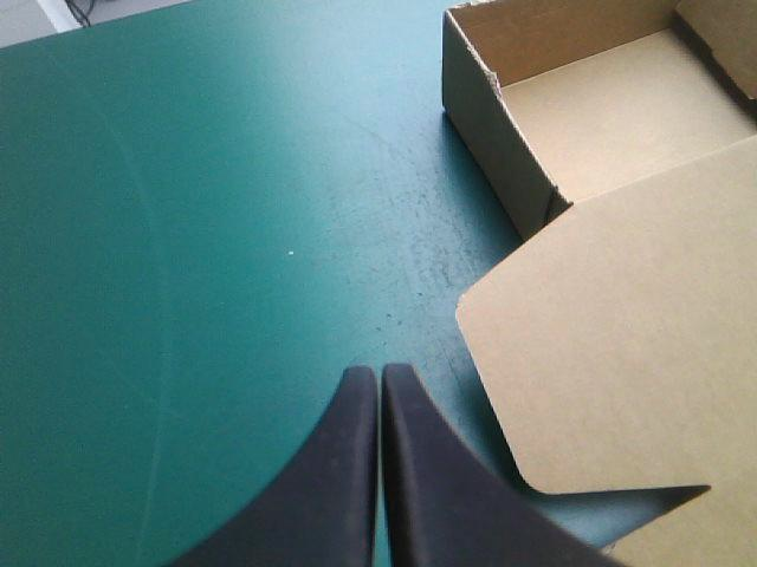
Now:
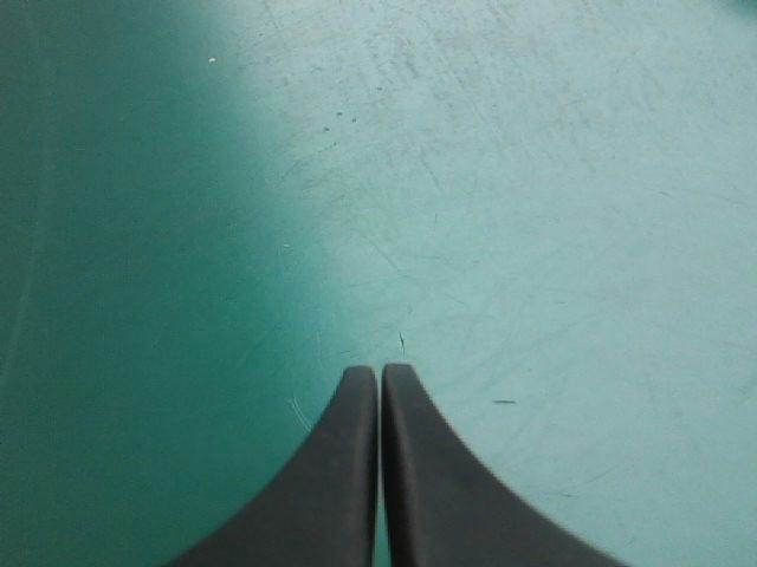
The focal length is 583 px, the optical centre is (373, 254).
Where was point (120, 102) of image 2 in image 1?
[220, 288]
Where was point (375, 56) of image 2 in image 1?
[418, 261]
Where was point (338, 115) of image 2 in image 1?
[388, 316]
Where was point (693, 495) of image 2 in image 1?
out of view
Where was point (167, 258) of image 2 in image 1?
[259, 437]
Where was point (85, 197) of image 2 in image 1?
[197, 376]
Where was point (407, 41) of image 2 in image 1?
[443, 250]
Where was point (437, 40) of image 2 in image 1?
[467, 252]
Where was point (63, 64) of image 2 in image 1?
[174, 246]
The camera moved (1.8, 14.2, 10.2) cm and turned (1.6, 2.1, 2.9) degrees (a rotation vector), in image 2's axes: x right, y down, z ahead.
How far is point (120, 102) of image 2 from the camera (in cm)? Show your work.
In image 1: (220, 288)
Lens distortion: small
With the camera's turn undone = (220, 288) rotated by (-1.6, -2.1, -2.9) degrees = (199, 313)
Parallax in y = 313 − 102 = 211 px
Pixels from centre = 313 − 254 = 59 px
Depth = (focal length × move down − pixels from centre × move ahead) / parallax = (583 × 14.2 − 59 × 10.2) / 211 = (8278.6 − 601.8) / 211 = 7676.8 / 211 = 36.4 cm
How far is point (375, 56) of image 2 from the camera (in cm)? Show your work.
In image 1: (418, 261)
Lens distortion: small
With the camera's turn undone = (418, 261) rotated by (-1.6, -2.1, -2.9) degrees = (397, 276)
Parallax in y = 276 − 56 = 220 px
Pixels from centre = 276 − 254 = 22 px
Depth = (focal length × move down − pixels from centre × move ahead) / parallax = (583 × 14.2 − 22 × 10.2) / 220 = (8278.6 − 224.4) / 220 = 8054.2 / 220 = 36.6 cm
